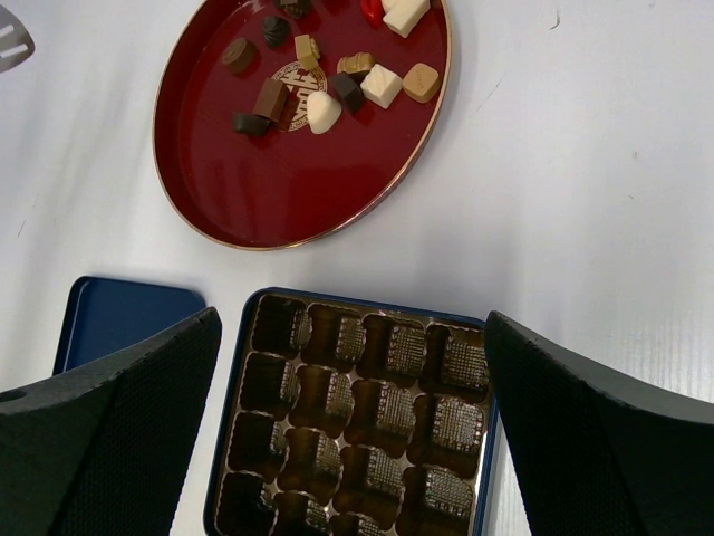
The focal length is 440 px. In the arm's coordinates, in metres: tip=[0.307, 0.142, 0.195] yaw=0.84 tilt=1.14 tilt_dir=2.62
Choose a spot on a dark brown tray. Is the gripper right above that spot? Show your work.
Dark brown tray: pixel (357, 424)
Spot straight below the gripper: (455, 344)
Error right in the picture ≈ -0.063 m
Error up in the picture ≈ -0.054 m
Picture right, in the arm's axes = (cos(yaw), sin(yaw)) = (cos(0.84), sin(0.84)) = (0.667, 0.745)
Picture up, in the arm's axes = (-sin(yaw), cos(yaw)) = (-0.745, 0.667)
Move = error right × picture right + error up × picture up = -0.063 × (0.667, 0.745) + (-0.054) × (-0.745, 0.667) = (-0.002, -0.083) m
New position = tip + move = (0.307, 0.142) + (-0.002, -0.083) = (0.305, 0.059) m
Length of the move = √((-0.002)² + (-0.083)²) = 0.083 m
Lined up (within 0.02 m)? 0.083 ≥ 0.02, so no
